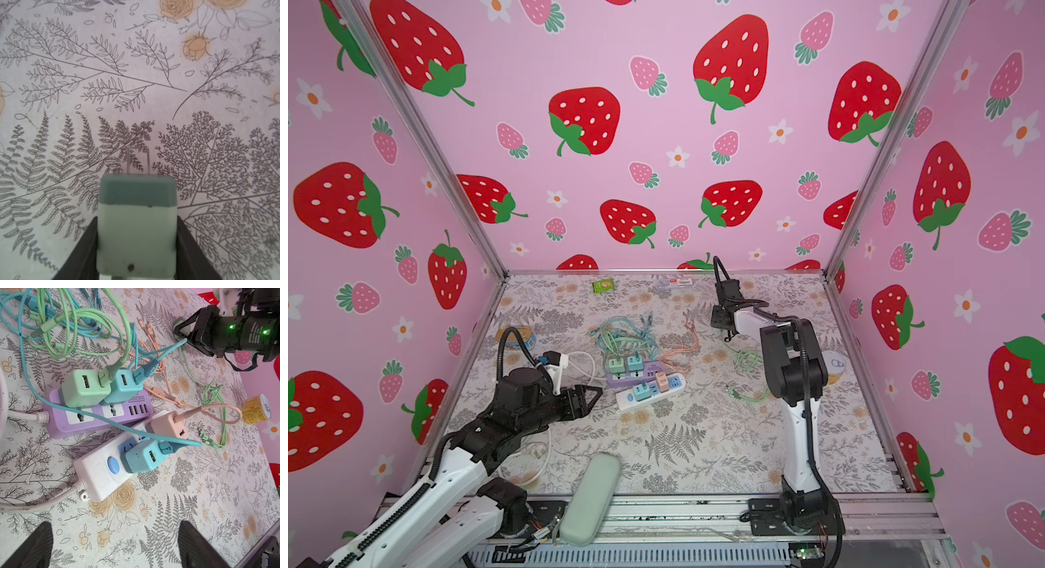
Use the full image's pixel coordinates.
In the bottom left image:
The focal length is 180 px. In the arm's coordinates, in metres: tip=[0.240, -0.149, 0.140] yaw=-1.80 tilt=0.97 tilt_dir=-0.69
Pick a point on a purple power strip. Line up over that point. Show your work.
Purple power strip: at (66, 422)
Spot straight below the gripper: (47, 517)
Gap right in the picture ≈ 0.001 m
Gap up in the picture ≈ 0.093 m
Picture right, in the arm's axes = (cos(yaw), sin(yaw)) = (cos(-1.80), sin(-1.80)) = (-0.227, -0.974)
Picture up, in the arm's axes = (-sin(yaw), cos(yaw)) = (0.974, -0.227)
Move = gap right × picture right + gap up × picture up = 0.001 × (-0.227, -0.974) + 0.093 × (0.974, -0.227) = (0.090, -0.022) m
Goal = tip + move = (0.240, -0.149) + (0.090, -0.022) = (0.330, -0.171) m
Distance to move = √(0.090² + (-0.022)²) = 0.093 m
Lined up to begin with (within 0.02 m)? 0.093 ≥ 0.02, so no
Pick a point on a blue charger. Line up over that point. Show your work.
Blue charger: at (142, 456)
Spot straight below the gripper: (47, 517)
Gap right in the picture ≈ 0.078 m
Gap up in the picture ≈ 0.058 m
Picture right, in the arm's axes = (cos(yaw), sin(yaw)) = (cos(-1.80), sin(-1.80)) = (-0.227, -0.974)
Picture up, in the arm's axes = (-sin(yaw), cos(yaw)) = (0.974, -0.227)
Move = gap right × picture right + gap up × picture up = 0.078 × (-0.227, -0.974) + 0.058 × (0.974, -0.227) = (0.039, -0.089) m
Goal = tip + move = (0.240, -0.149) + (0.039, -0.089) = (0.279, -0.238) m
Distance to move = √(0.039² + (-0.089)²) = 0.097 m
Lined up to begin with (within 0.02 m)? 0.097 ≥ 0.02, so no
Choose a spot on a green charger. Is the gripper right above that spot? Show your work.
Green charger: at (83, 390)
Spot straight below the gripper: (47, 517)
Gap right in the picture ≈ 0.000 m
Gap up in the picture ≈ 0.106 m
Picture right, in the arm's axes = (cos(yaw), sin(yaw)) = (cos(-1.80), sin(-1.80)) = (-0.227, -0.974)
Picture up, in the arm's axes = (-sin(yaw), cos(yaw)) = (0.974, -0.227)
Move = gap right × picture right + gap up × picture up = 0.000 × (-0.227, -0.974) + 0.106 × (0.974, -0.227) = (0.103, -0.024) m
Goal = tip + move = (0.240, -0.149) + (0.103, -0.024) = (0.343, -0.173) m
Distance to move = √(0.103² + (-0.024)²) = 0.106 m
Lined up (within 0.02 m)? 0.106 ≥ 0.02, so no
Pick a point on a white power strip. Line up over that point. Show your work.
White power strip: at (97, 472)
Spot straight below the gripper: (47, 517)
Gap right in the picture ≈ 0.043 m
Gap up in the picture ≈ 0.044 m
Picture right, in the arm's axes = (cos(yaw), sin(yaw)) = (cos(-1.80), sin(-1.80)) = (-0.227, -0.974)
Picture up, in the arm's axes = (-sin(yaw), cos(yaw)) = (0.974, -0.227)
Move = gap right × picture right + gap up × picture up = 0.043 × (-0.227, -0.974) + 0.044 × (0.974, -0.227) = (0.033, -0.052) m
Goal = tip + move = (0.240, -0.149) + (0.033, -0.052) = (0.273, -0.201) m
Distance to move = √(0.033² + (-0.052)²) = 0.062 m
Lined up to begin with (within 0.02 m)? 0.062 ≥ 0.02, so no
